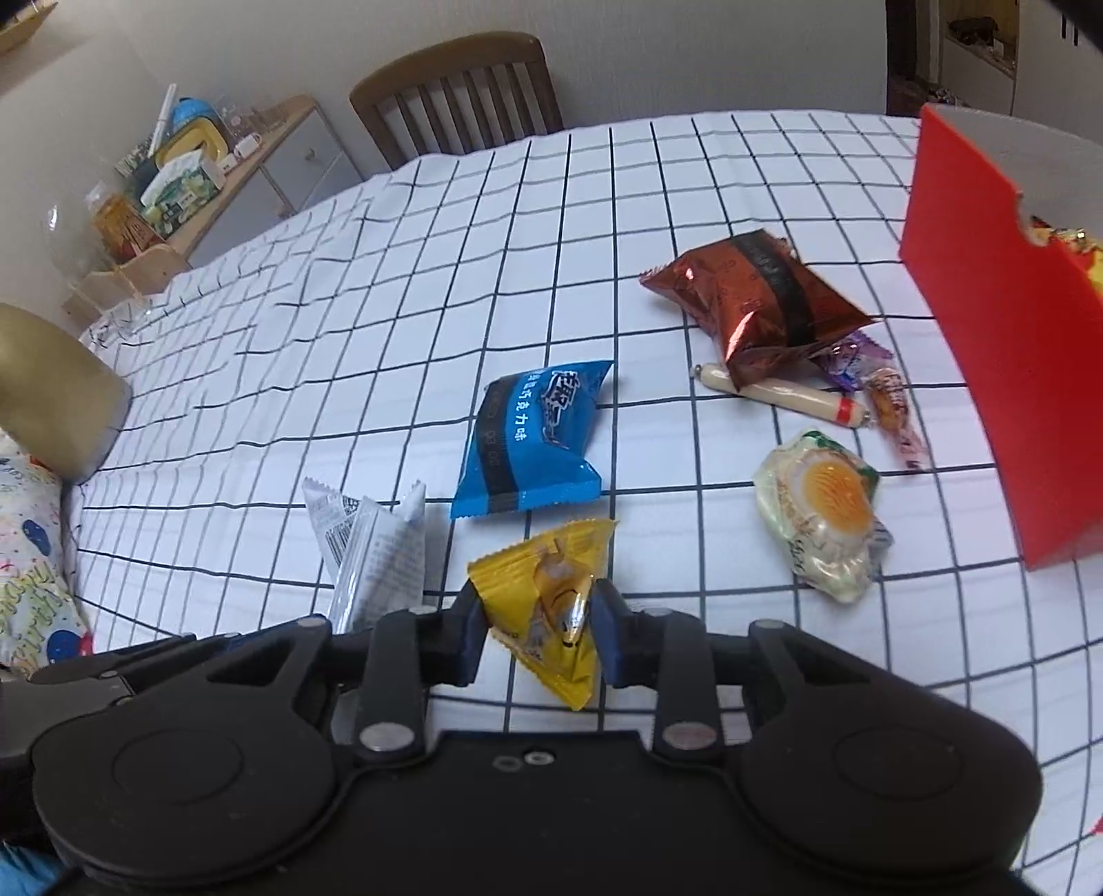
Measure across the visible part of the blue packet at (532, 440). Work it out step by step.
Actual size ~ 6.1 cm
Opposite edges: (525, 371), (539, 509)
Apparent size = sqrt((539 - 525)**2 + (509 - 371)**2) = 139 px
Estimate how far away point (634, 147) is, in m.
0.37
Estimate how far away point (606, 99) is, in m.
0.88
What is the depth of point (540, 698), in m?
0.19
